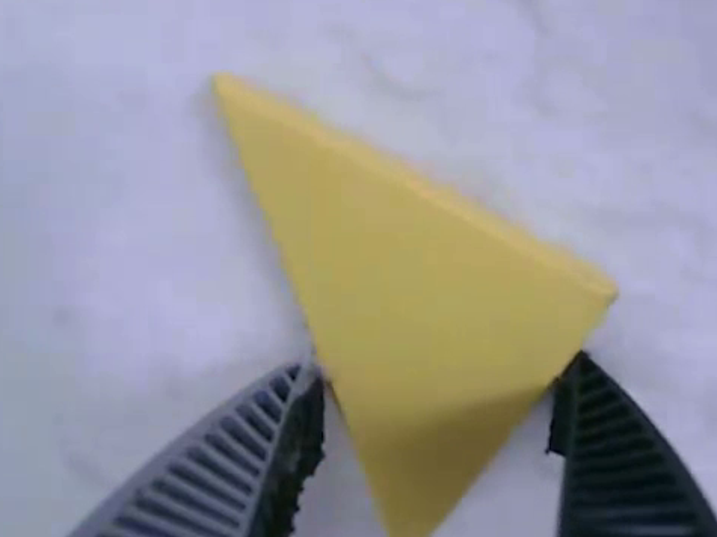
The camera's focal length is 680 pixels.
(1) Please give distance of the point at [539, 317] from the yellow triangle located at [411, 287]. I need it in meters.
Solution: 0.021 meters.
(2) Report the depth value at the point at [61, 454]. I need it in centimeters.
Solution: 14.1 centimeters.
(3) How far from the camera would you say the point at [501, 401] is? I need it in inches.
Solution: 4.6 inches.
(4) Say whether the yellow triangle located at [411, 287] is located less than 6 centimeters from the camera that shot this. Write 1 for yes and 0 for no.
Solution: 0
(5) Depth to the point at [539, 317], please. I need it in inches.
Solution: 4.3 inches.
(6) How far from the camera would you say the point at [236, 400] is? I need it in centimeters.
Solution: 10.9 centimeters.
